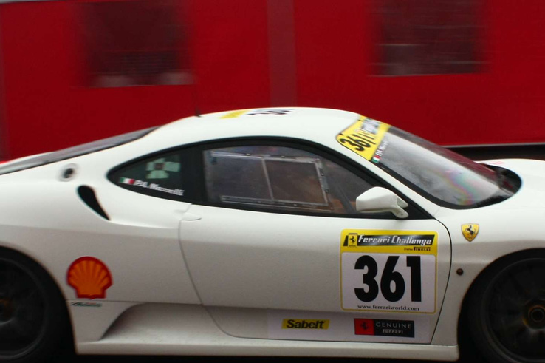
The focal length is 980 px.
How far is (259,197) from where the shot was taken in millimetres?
4492

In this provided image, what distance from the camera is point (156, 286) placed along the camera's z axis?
4.46 m

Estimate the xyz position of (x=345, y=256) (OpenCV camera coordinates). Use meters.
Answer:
(0.32, 0.33, 4.26)

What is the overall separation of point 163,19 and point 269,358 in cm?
771

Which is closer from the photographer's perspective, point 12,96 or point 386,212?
point 386,212

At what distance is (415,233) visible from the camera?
13.9 ft

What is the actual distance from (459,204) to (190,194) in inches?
48.9

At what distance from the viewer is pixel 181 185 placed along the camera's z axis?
181 inches

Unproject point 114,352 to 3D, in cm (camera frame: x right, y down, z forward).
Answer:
(-73, 79, 455)

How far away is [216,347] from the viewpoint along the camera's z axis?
175 inches

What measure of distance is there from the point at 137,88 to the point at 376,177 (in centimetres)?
797

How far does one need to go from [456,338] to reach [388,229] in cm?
57

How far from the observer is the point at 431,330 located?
14.0 ft

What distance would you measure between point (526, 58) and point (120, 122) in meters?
4.95

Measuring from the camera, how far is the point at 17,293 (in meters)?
4.70

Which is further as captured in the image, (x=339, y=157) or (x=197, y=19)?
(x=197, y=19)

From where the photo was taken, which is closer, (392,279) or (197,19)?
(392,279)

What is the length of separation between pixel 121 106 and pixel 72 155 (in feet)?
23.4

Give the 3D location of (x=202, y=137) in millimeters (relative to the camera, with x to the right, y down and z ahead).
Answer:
(-327, -205, 4682)

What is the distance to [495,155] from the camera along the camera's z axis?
11.6m

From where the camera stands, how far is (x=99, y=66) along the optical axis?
11987 mm
